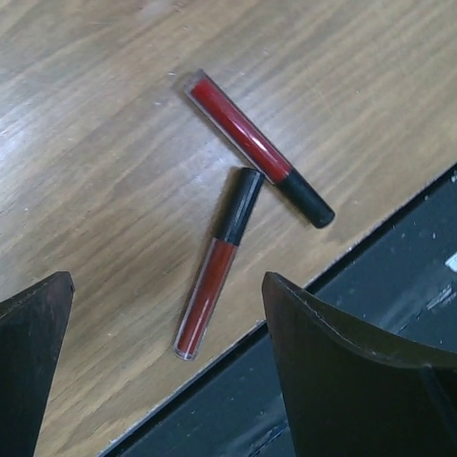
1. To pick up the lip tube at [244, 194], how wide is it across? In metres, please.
0.014 metres
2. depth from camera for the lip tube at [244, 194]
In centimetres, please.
18.5 centimetres
